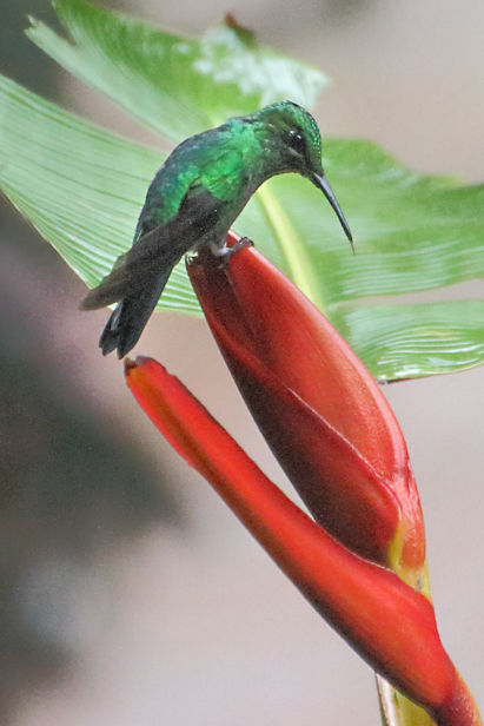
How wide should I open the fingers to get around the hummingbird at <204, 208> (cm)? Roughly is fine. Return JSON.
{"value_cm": 3}
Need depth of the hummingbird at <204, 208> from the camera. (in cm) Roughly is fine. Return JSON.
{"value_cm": 28}
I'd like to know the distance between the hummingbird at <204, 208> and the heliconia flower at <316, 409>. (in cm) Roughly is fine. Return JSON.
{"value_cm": 6}
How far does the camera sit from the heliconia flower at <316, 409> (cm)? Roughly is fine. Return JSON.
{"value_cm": 25}
